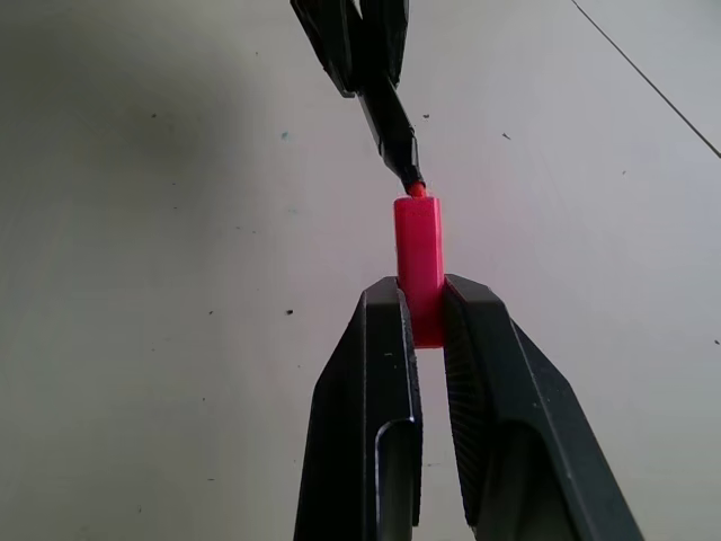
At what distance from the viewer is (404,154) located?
0.107 metres

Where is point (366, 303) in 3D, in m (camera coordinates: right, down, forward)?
(0.002, 0.006, 0.080)

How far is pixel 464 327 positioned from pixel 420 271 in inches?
0.91

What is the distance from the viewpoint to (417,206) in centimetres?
9.6

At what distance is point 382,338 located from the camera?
0.229ft

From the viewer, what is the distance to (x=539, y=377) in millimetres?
64

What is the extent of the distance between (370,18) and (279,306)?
0.302 feet

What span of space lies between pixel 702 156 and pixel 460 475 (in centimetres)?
22.6

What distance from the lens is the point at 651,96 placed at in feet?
0.766

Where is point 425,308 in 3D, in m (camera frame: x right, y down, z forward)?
(0.015, 0.008, 0.093)

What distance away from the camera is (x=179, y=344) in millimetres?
140

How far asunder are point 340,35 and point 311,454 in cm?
11.0

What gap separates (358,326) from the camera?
0.240ft

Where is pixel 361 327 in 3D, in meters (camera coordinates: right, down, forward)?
(0.001, 0.009, 0.073)

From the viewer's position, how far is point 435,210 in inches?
3.78

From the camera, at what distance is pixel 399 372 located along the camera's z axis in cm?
6.4
